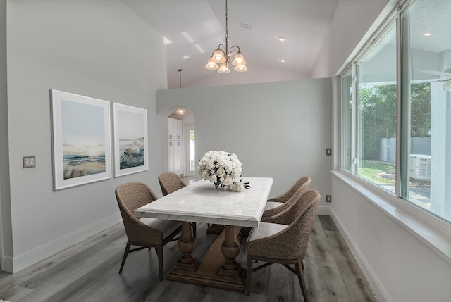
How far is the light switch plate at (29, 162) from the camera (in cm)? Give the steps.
Opposite edges: (22, 162), (35, 162)
True size: about 13.7 cm
Apparent size = 35 - 22 = 13 px
Focal length: about 240 px
Distance from the camera = focal length * true size / apparent size = 240 * 13.7 / 13 = 252.9 cm
